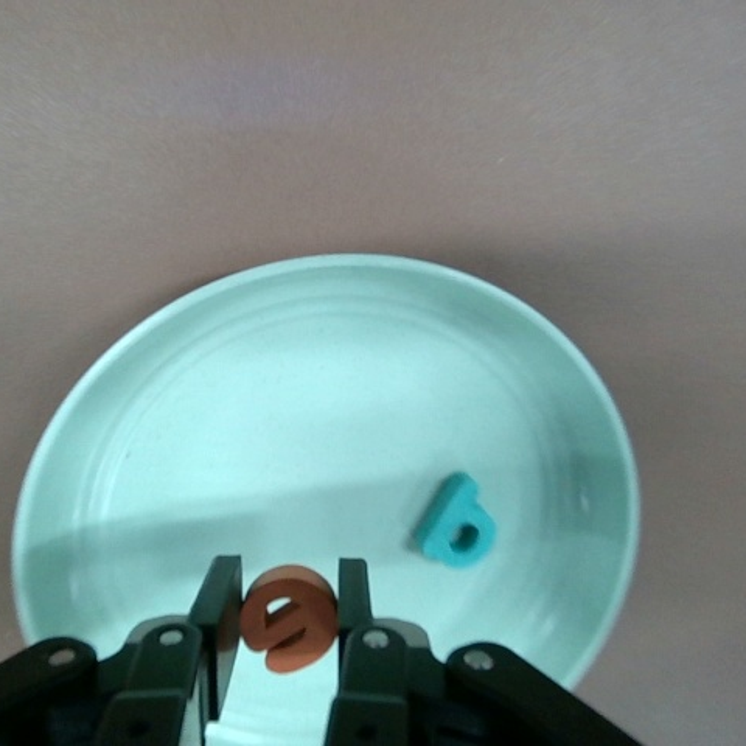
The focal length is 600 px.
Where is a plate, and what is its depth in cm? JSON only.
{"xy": [285, 418], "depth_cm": 19.9}
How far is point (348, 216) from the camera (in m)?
0.19
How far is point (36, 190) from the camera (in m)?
0.17
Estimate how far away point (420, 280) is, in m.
0.18
